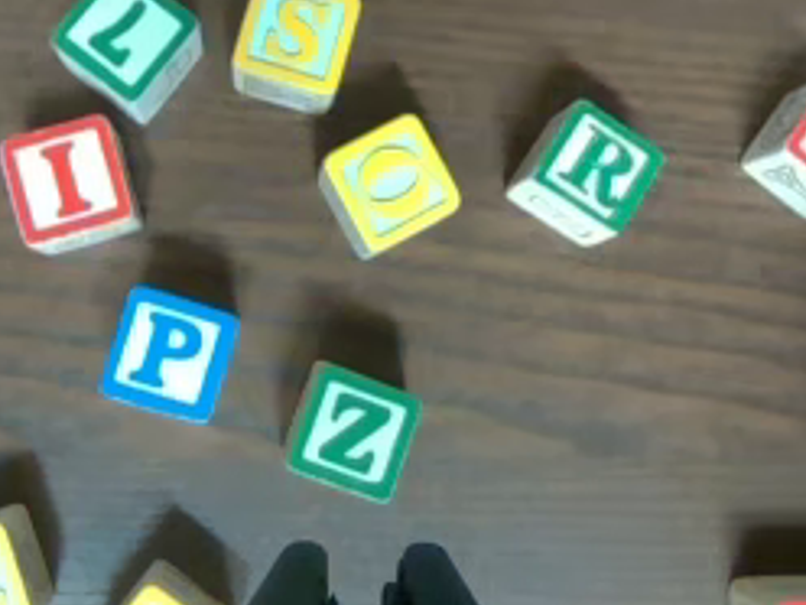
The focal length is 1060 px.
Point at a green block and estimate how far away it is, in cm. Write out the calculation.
Position in the image: (355, 421)
Opposite edges: (296, 413), (407, 450)
Span in pixels = √((407 - 296)² + (450 - 413)²) = 117 px
Real span ≈ 3.1 cm
Depth = focal length · real span / span in pixels = 1060 · 3.1 / 117 = 28.1 cm
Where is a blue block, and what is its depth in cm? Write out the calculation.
Position in the image: (173, 343)
Opposite edges: (115, 338), (227, 373)
Span in pixels = √((227 - 115)² + (373 - 338)²) = 117 px
Real span ≈ 3.1 cm
Depth = focal length · real span / span in pixels = 1060 · 3.1 / 117 = 28.1 cm
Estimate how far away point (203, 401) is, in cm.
28.0
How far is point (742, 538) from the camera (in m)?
0.32
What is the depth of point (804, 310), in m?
0.33
